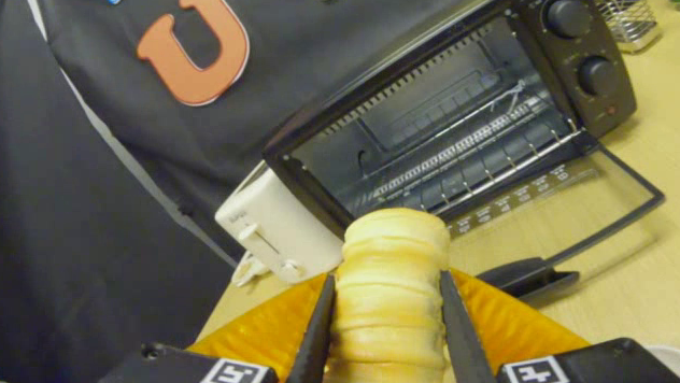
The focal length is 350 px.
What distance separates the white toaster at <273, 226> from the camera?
41.5 cm.
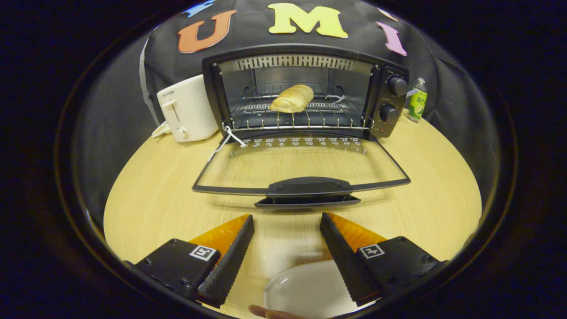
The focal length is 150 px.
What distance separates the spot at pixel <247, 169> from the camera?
21.9 cm.
